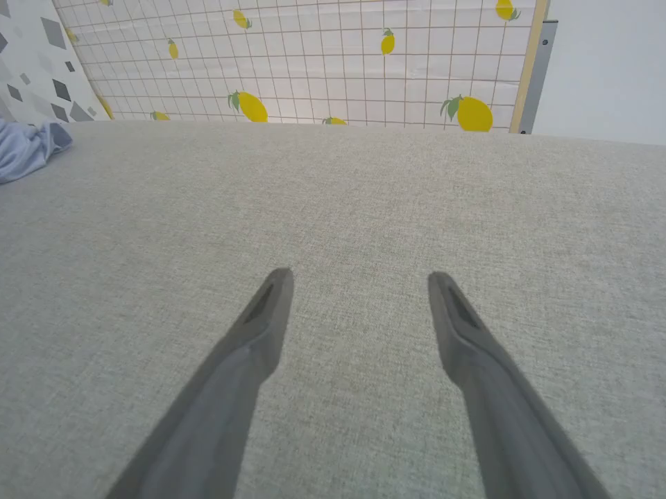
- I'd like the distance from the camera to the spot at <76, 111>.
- 119.4 centimeters.
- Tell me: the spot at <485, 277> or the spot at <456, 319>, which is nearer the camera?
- The spot at <456, 319>.
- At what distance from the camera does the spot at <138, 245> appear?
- 22.2 centimeters.
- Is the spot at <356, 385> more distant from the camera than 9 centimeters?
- Yes.
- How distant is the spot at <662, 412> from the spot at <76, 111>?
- 156.8 centimeters.
